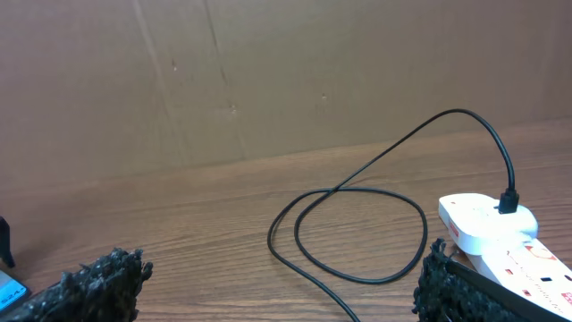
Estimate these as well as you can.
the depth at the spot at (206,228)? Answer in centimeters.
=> Around 44.6 centimeters.
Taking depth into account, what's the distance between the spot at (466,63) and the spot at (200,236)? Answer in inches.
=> I get 22.0 inches.
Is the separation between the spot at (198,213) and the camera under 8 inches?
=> no
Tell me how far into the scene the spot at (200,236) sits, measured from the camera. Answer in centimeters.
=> The spot at (200,236) sits about 42.9 centimeters away.
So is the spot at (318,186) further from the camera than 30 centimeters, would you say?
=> yes
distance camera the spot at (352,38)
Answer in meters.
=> It's roughly 0.537 meters from the lens.
